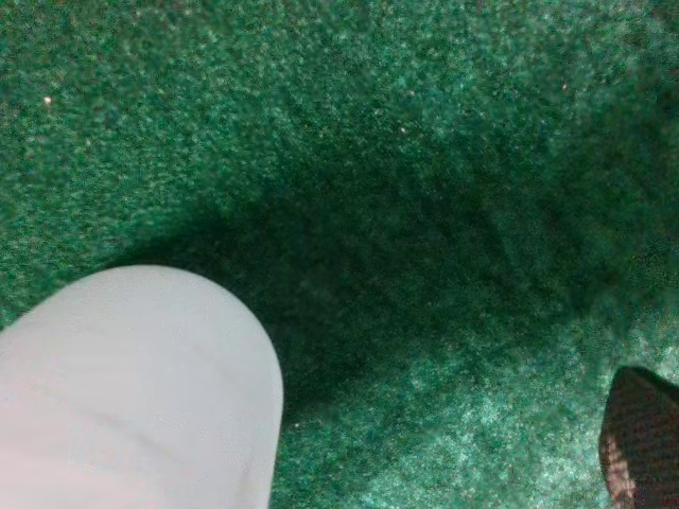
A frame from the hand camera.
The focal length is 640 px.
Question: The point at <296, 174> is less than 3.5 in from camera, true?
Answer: No

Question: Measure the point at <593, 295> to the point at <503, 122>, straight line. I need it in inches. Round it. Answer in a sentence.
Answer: The distance of the point at <593, 295> from the point at <503, 122> is about 2 in.

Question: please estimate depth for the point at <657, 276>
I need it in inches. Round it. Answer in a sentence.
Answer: Looking through the camera, the point at <657, 276> is about 7 in away.

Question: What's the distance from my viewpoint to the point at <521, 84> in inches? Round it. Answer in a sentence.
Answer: From where the picture was taken, the point at <521, 84> is about 6 in away.

